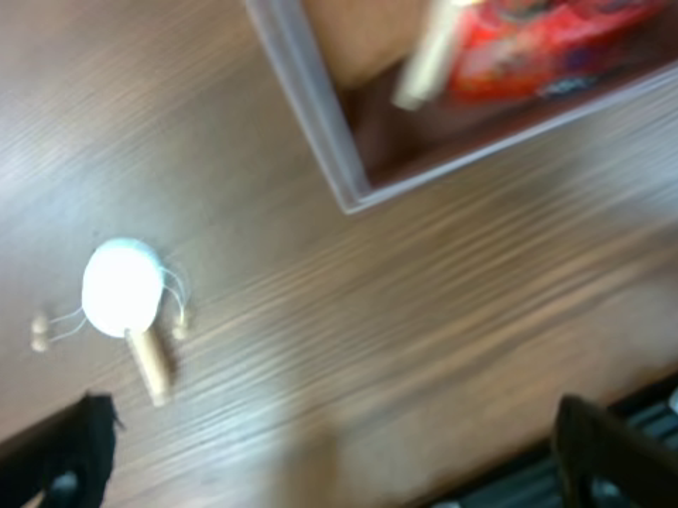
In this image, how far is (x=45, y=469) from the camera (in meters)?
0.073

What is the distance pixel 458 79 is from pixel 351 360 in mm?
197

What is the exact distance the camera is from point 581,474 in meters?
0.085

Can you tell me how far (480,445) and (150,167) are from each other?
312 mm

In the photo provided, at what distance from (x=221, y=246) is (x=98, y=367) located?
4.96 inches

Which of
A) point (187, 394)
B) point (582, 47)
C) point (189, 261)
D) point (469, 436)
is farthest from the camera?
point (469, 436)

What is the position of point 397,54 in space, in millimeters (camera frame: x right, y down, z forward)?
(28, -95, 217)

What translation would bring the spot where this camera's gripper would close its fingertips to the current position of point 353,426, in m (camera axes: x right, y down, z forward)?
(0.012, 0.095, 0.247)

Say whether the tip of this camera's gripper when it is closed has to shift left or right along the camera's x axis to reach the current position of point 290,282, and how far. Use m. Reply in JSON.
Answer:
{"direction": "left", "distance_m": 0.032}

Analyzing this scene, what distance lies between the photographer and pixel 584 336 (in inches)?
13.10

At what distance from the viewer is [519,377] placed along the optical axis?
1.111ft

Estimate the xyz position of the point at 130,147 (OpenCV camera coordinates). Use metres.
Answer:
(-0.128, -0.066, 0.281)

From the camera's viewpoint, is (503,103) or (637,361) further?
(637,361)

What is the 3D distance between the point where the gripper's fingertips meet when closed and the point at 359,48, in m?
0.168

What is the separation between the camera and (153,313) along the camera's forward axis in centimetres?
30.1

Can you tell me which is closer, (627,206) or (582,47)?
(582,47)

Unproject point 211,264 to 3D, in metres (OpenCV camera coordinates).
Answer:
(-0.085, 0.007, 0.303)

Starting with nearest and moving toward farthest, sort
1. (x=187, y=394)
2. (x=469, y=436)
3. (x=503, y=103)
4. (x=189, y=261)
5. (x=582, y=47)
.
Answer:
1. (x=582, y=47)
2. (x=503, y=103)
3. (x=189, y=261)
4. (x=187, y=394)
5. (x=469, y=436)

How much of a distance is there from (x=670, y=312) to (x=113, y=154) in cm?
39.8

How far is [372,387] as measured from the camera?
33.4 cm

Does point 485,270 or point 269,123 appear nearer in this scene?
point 269,123

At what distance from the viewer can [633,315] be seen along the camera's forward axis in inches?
13.02

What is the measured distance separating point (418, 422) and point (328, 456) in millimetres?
74

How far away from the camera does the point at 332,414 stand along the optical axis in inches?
13.33

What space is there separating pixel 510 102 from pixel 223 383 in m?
0.262

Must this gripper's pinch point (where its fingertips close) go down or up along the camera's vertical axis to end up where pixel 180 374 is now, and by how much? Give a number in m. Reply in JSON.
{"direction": "down", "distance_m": 0.052}

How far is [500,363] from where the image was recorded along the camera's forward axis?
335 millimetres
